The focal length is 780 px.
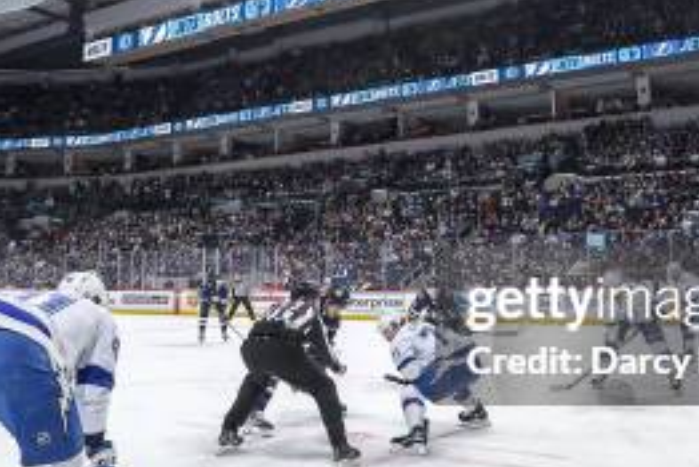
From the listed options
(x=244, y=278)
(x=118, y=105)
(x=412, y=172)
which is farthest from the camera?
(x=118, y=105)

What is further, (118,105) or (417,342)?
(118,105)

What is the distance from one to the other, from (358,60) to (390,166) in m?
4.78

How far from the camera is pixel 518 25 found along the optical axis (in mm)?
28311

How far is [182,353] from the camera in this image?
13685 mm

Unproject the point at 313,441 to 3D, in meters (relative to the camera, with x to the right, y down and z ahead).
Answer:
(-0.32, 1.69, 6.70)

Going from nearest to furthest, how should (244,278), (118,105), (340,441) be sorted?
(340,441) < (244,278) < (118,105)

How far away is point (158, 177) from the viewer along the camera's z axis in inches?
1430

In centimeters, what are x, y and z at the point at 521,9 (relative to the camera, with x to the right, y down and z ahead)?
(636, -843, 2901)

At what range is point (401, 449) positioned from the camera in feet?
21.0

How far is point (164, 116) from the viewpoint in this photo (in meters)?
35.0

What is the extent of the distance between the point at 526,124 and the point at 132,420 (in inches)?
901

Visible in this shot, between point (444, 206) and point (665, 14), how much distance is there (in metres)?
9.46

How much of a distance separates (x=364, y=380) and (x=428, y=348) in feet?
13.2

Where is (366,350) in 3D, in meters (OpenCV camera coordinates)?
(0.25, 1.98, 13.95)

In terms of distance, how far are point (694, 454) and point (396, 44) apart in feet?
87.7

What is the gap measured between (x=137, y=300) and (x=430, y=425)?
1707 cm

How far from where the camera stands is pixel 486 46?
92.7 feet

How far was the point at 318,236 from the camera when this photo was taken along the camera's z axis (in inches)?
1135

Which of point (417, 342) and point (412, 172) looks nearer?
point (417, 342)

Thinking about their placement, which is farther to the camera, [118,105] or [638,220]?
[118,105]

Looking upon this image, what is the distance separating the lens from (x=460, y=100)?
3003 cm

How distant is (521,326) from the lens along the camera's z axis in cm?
1149
